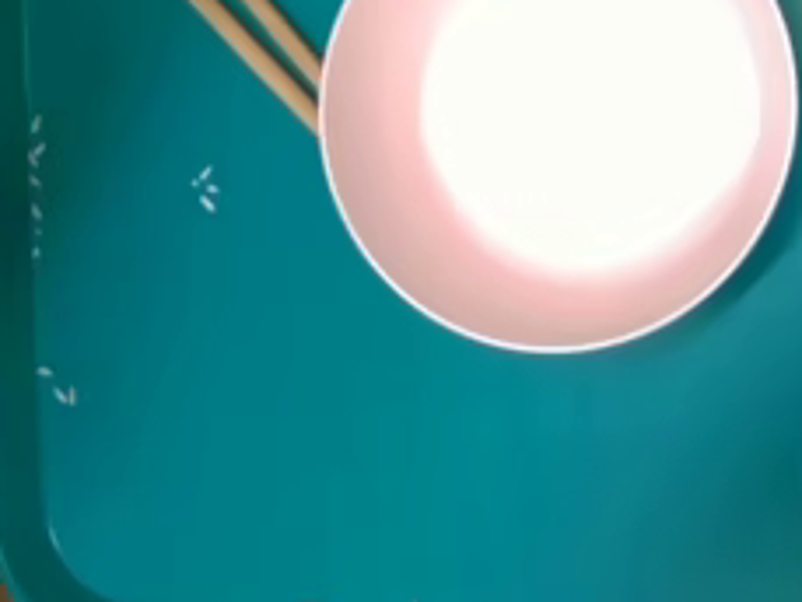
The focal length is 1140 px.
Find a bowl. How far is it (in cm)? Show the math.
Position in the image: (558, 82)
Edges: (320, 108), (796, 108)
Span in the image = 796 − 320 = 476 px
Physical span ≈ 12.2 cm
Distance = focal length × physical span / span in the image = 1140 × 12.2 / 476 = 29.2 cm
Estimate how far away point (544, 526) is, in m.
0.32
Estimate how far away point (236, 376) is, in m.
0.37
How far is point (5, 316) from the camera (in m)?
0.41
